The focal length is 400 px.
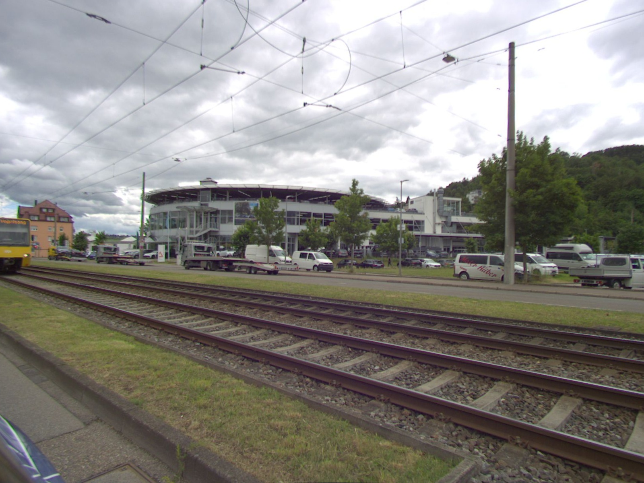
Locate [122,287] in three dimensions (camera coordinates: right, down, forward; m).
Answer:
(-7.64, 1.70, 15.68)

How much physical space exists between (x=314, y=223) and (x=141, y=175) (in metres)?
29.9

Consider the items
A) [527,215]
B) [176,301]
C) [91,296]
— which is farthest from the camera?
[527,215]

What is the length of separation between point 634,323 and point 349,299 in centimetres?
647

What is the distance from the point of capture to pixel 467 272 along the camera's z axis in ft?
87.9

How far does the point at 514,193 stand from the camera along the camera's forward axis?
66.2 feet

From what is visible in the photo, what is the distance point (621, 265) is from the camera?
20.4 meters

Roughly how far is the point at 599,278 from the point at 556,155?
6691mm

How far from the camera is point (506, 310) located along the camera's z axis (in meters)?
8.58

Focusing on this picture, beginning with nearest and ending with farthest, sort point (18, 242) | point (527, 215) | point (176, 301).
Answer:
point (176, 301) → point (527, 215) → point (18, 242)

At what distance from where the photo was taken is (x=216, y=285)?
15357 millimetres

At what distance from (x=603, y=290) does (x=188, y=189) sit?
2837 inches

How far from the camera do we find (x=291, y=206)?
233 feet

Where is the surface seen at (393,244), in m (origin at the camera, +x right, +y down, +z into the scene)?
(9.12, 0.37, 50.86)

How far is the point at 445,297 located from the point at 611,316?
374 centimetres

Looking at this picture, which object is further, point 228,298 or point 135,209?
point 135,209

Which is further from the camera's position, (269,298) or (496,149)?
(496,149)

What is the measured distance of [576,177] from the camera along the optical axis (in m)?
20.5

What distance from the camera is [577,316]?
25.2 feet

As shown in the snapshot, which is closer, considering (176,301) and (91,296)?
(176,301)

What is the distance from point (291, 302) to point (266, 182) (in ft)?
193

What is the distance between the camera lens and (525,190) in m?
19.7

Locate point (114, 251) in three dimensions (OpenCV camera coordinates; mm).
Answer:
(-29719, 1447, 58786)
